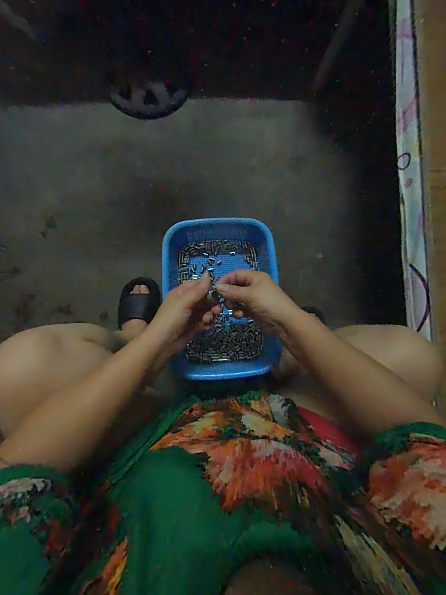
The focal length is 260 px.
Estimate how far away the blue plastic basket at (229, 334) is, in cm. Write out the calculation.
Opposite edges: (220, 217), (220, 382)
Actual size ≈ 31.6 cm
Size in the image = 382 − 217 = 165 px
Distance from the camera = focal length × actual size ÷ size in the image = 260 × 31.6 ÷ 165 = 49.8 cm
